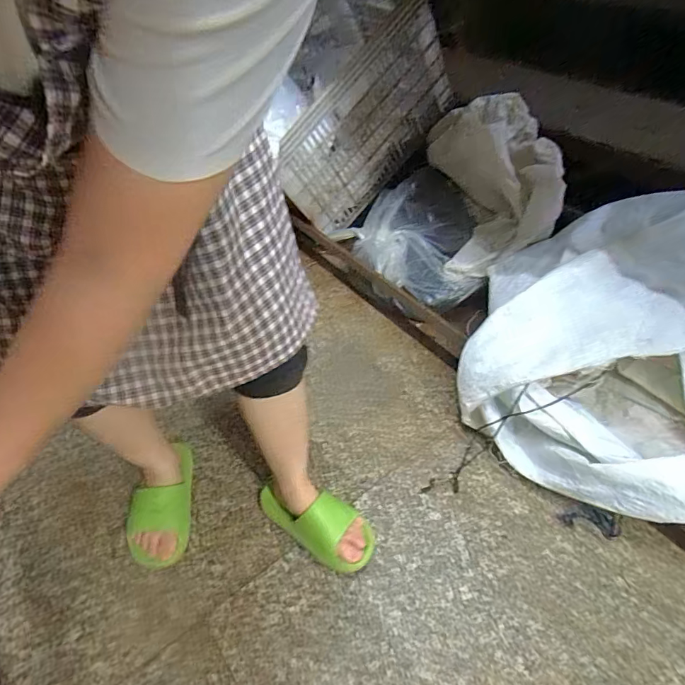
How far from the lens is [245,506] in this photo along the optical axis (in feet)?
2.924

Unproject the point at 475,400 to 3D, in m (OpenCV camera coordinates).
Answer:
(0.271, 0.118, 0.924)

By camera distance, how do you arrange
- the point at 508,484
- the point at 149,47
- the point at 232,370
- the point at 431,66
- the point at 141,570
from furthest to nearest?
1. the point at 431,66
2. the point at 508,484
3. the point at 141,570
4. the point at 232,370
5. the point at 149,47

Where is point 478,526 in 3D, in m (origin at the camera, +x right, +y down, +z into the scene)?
(0.263, 0.356, 0.873)

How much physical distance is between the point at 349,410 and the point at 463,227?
67.1 cm

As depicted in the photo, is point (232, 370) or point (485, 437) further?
point (485, 437)

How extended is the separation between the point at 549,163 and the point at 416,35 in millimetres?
547

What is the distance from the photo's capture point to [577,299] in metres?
0.929

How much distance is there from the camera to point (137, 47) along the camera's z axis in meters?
0.189

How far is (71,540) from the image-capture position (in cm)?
83.8

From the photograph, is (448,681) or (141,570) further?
(141,570)

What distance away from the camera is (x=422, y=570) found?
0.813 metres

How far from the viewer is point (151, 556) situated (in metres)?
0.791

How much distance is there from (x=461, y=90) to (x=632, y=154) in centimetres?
60.5

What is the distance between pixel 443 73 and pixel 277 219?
1.243 m

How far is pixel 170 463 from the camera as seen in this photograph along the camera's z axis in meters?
0.852

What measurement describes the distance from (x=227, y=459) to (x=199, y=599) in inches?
10.71

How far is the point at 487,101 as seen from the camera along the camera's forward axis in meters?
1.364

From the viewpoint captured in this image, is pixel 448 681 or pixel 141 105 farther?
pixel 448 681

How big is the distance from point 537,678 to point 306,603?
1.242 ft

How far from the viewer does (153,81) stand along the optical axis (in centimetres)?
19.6

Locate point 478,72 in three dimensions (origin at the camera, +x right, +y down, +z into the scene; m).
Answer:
(0.436, -0.863, 1.447)

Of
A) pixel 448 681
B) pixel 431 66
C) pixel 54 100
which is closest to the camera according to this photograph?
pixel 54 100
